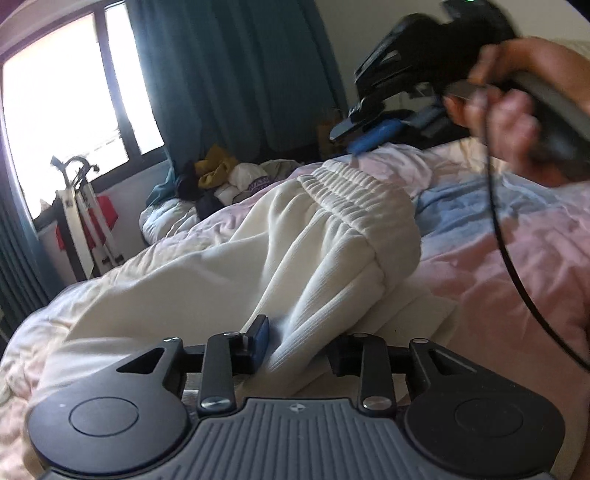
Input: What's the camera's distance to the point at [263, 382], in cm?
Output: 10.4 cm.
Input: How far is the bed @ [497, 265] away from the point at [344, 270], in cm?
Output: 25.2 cm.
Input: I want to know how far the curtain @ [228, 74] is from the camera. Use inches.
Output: 55.1 in.
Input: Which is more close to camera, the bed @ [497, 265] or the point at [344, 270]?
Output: The point at [344, 270].
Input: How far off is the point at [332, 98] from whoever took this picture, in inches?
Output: 72.2 in.
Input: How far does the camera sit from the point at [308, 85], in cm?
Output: 170.6 cm.
